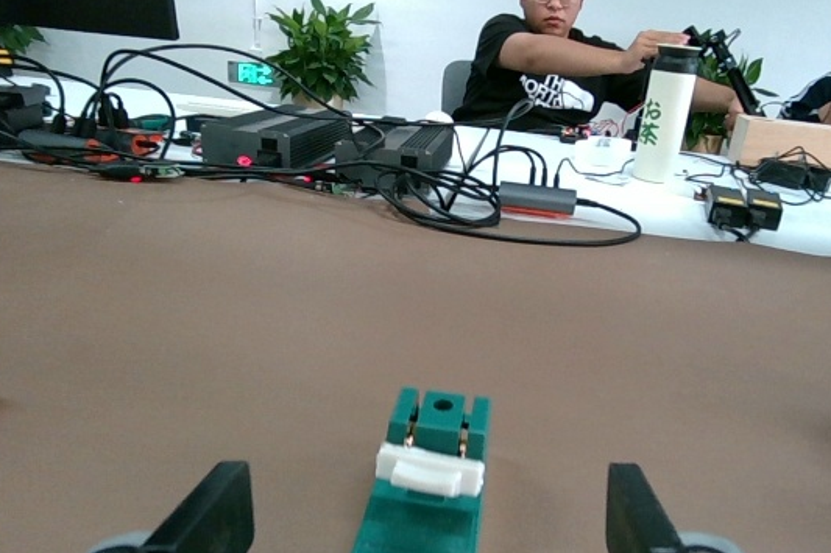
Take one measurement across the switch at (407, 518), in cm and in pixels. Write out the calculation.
Physical size ≈ 4.2 cm
Opposite edges: (365, 514), (478, 526)
Size in pixels = √((478 − 365)² + (526 − 514)²) = 114 px
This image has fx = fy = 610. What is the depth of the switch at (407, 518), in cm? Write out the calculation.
Depth = focal length × physical size ÷ size in pixels = 610 × 4.2 ÷ 114 = 22.5 cm
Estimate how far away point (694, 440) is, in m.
0.335
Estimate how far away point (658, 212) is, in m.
0.824
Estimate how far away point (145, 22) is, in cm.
80.3
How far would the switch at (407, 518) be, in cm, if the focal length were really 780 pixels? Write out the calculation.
Depth = focal length × physical size ÷ size in pixels = 780 × 4.2 ÷ 114 = 28.7 cm
